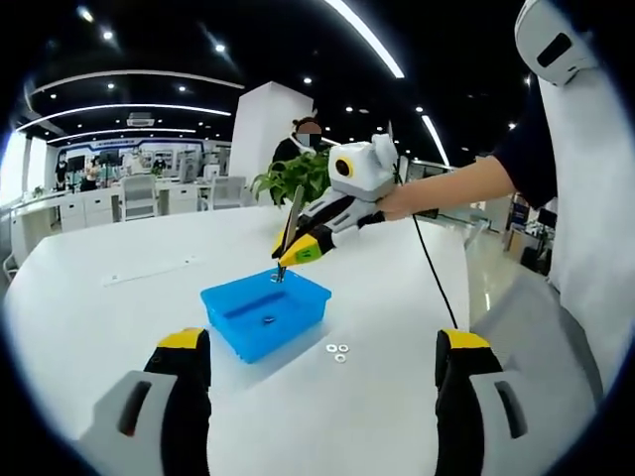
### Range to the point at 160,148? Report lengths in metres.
4.002 metres.

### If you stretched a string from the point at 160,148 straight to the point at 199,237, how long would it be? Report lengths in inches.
226.3 inches.

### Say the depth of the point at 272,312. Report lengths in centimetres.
32.2 centimetres.

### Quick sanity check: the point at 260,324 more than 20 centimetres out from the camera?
Yes.

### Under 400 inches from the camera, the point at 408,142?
Yes.

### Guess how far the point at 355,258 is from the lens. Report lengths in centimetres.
62.4 centimetres.

